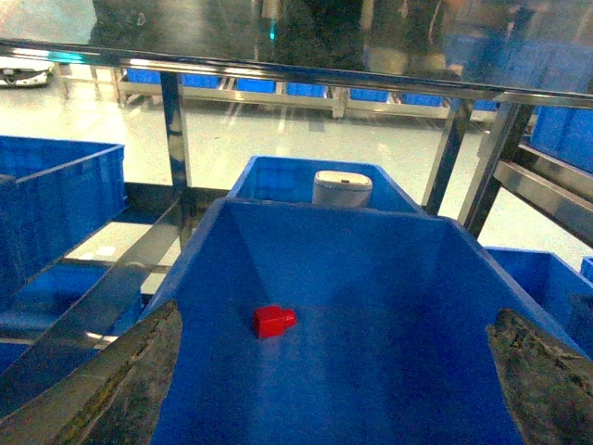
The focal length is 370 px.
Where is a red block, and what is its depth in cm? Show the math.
Location: (273, 321)
Edges: (253, 324), (296, 317)
Apparent size = √((296 - 253)² + (324 - 317)²) = 44 px
Actual size ≈ 6.2 cm
Depth = focal length × actual size / apparent size = 370 × 6.2 / 44 = 52.1 cm
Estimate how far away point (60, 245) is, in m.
0.704
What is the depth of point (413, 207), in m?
0.683
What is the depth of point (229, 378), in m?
0.457
